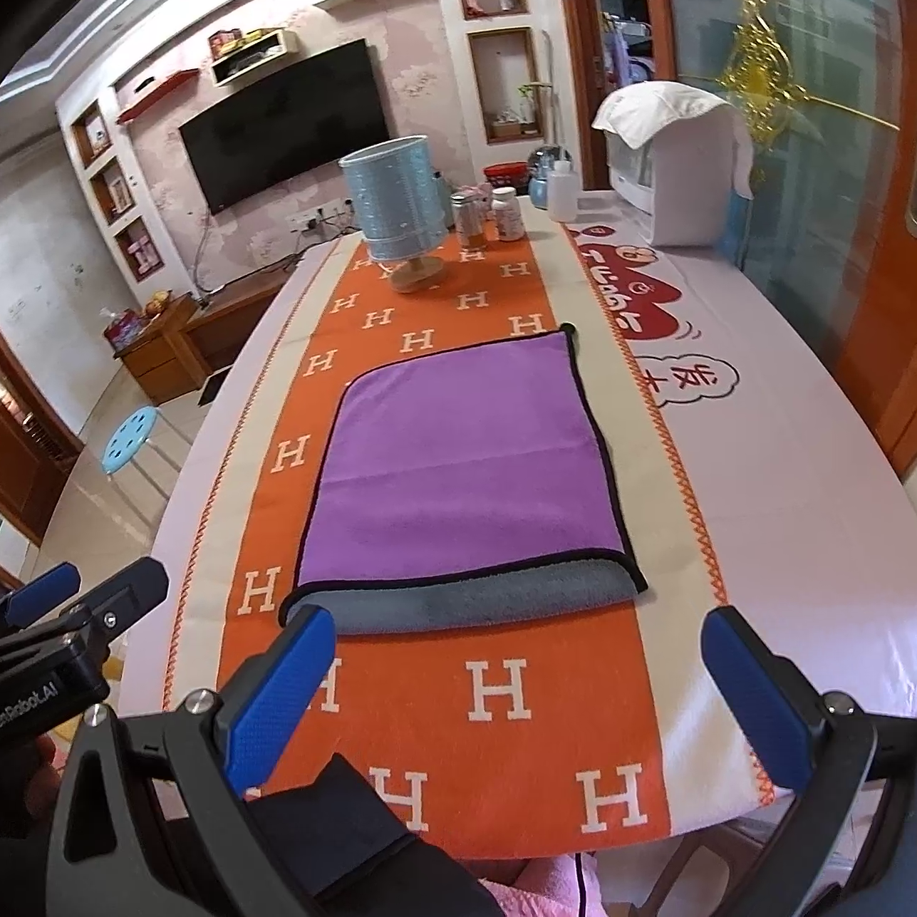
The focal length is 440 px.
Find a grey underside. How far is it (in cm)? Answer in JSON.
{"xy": [530, 593], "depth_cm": 31.3}
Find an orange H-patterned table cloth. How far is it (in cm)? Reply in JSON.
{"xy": [586, 728], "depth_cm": 26.2}
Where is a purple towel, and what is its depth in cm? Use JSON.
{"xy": [467, 503], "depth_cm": 38.3}
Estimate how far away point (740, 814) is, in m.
0.203
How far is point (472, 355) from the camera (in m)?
0.510
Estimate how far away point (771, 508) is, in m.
0.343
